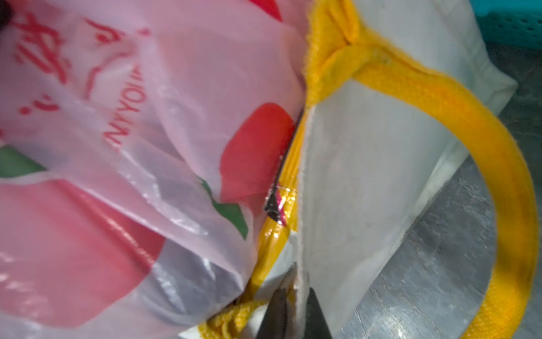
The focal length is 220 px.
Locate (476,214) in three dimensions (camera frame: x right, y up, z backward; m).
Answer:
(0.187, -0.039, -0.183)

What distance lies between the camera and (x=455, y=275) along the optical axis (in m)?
0.184

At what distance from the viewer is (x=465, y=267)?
0.180 m

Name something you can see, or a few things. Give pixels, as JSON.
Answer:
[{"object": "yellow handle", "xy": [506, 188]}, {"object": "canvas tote", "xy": [366, 172]}, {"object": "shiny yellow snack packet", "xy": [281, 205]}]

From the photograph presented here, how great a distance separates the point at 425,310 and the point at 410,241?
6.0 centimetres

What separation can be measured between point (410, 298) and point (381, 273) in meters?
0.034

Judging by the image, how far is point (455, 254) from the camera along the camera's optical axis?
0.616 feet

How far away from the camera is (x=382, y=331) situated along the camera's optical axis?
0.729ft

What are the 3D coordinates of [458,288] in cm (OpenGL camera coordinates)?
(16.8, -10.0, -18.1)

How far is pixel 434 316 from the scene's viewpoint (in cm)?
18.9

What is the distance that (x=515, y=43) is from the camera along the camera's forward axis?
0.173 m

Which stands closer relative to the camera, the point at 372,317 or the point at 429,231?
the point at 429,231

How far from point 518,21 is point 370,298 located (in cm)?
26.4

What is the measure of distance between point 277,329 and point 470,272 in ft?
0.682

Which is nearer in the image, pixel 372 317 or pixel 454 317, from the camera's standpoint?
pixel 454 317

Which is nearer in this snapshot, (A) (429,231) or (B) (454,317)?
(B) (454,317)

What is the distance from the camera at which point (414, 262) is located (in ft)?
0.702

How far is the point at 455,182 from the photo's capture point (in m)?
0.202
